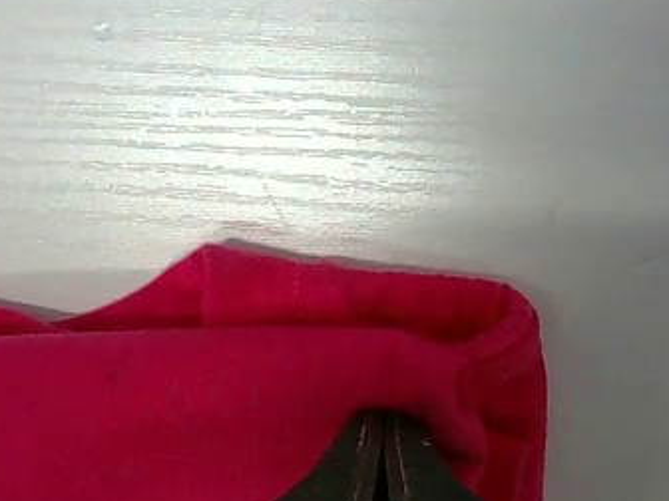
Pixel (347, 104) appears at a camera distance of 6.0 inches.
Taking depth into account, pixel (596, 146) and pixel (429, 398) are 2.2 inches apart.
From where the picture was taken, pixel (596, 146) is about 5.7 inches away.
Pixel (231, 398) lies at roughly 6.0 inches from the camera.
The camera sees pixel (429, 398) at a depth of 5.6 inches.
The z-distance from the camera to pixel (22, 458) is 6.4 inches.
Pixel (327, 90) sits 6.0 inches from the camera.
